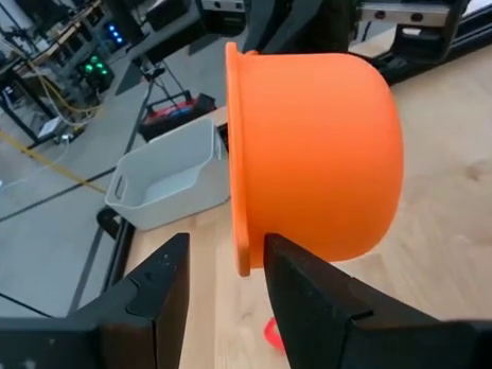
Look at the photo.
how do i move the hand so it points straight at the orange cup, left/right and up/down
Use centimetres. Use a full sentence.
Aligning the claw with the orange cup in the end effector's frame takes 3.2 centimetres to the right and 3.2 centimetres up.
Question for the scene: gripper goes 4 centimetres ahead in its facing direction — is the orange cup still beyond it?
No.
